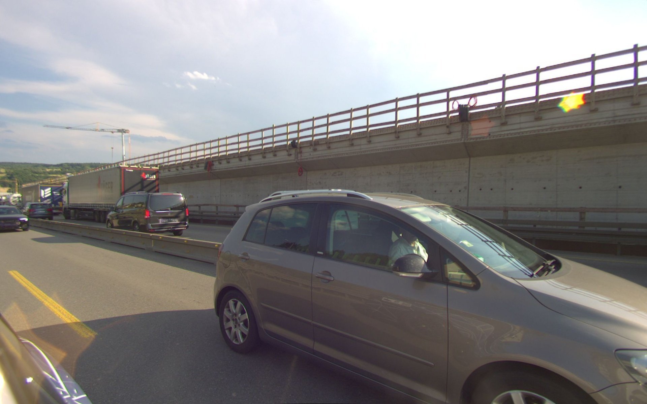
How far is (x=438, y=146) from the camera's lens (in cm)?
1491

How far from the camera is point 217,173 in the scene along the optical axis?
26741 mm

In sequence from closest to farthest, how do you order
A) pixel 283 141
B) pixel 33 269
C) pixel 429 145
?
1. pixel 33 269
2. pixel 429 145
3. pixel 283 141

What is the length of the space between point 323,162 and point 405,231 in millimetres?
16182

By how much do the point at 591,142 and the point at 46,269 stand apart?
17.0 metres

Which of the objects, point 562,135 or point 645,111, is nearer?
point 645,111

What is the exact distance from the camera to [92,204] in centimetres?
2682

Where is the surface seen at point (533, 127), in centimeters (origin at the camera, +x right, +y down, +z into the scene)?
(796, -265, 1242)

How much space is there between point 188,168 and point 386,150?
19.9 m

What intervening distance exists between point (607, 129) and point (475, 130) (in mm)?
4130

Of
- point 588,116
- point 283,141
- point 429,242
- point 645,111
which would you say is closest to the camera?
point 429,242

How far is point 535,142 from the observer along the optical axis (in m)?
12.8

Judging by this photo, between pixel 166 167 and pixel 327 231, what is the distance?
32.6m

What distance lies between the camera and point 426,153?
51.4 feet

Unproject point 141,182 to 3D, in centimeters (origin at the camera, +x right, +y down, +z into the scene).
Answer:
(-1241, -121, 2352)

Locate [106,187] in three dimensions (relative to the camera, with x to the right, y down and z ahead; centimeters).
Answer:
(-1550, -97, 2461)

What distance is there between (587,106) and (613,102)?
25.7 inches

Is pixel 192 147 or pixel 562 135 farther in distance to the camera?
pixel 192 147

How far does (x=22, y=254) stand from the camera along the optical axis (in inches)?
406

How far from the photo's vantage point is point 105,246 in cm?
1218

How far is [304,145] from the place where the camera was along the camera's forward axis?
796 inches

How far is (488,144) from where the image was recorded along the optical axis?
13741 mm

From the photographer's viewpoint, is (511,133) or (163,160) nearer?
(511,133)
